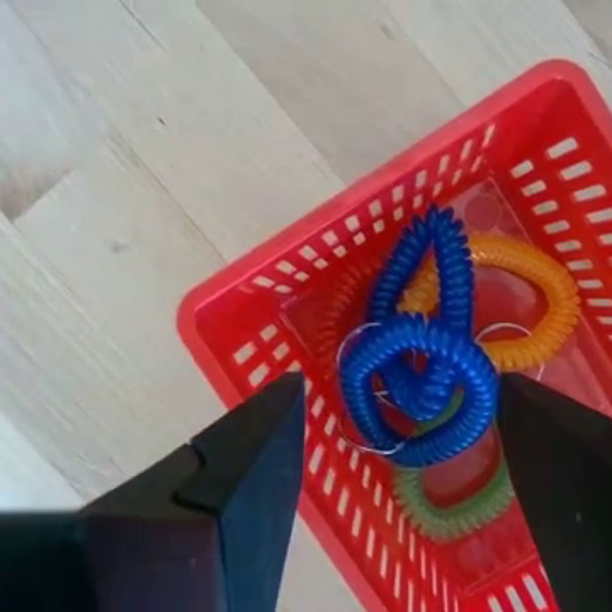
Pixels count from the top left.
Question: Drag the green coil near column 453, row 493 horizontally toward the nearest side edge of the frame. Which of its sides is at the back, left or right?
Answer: left

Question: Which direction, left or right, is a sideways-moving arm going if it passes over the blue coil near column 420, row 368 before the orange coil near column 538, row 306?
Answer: right

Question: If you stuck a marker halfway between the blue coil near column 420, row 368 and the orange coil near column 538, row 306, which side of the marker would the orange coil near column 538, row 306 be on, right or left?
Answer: right

